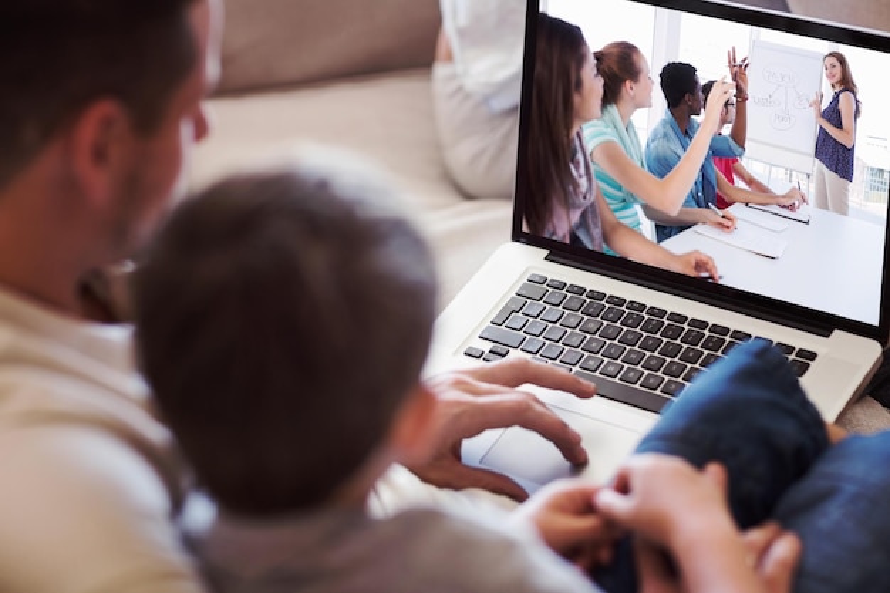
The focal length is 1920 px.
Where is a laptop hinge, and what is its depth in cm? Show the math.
Position in the image: (710, 295)
Edges: (548, 255), (835, 326)
Size in pixels = √((835 − 548)² + (326 − 255)²) = 296 px
True size ≈ 25.8 cm
Depth = focal length × true size / size in pixels = 1920 × 25.8 / 296 = 167.4 cm
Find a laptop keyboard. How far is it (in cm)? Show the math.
Position in the image: (613, 340)
Edges: (491, 320), (803, 371)
Size in pixels = √((803 − 491)² + (371 − 320)²) = 316 px
True size ≈ 27.4 cm
Depth = focal length × true size / size in pixels = 1920 × 27.4 / 316 = 166.5 cm
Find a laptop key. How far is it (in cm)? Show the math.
Position in the image: (626, 393)
Edges: (575, 373), (664, 405)
Size in pixels = √((664 − 575)² + (405 − 373)²) = 95 px
True size ≈ 8.0 cm
Depth = focal length × true size / size in pixels = 1920 × 8.0 / 95 = 161.7 cm
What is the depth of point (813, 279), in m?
1.636
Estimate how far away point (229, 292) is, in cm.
111.3
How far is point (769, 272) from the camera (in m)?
1.654
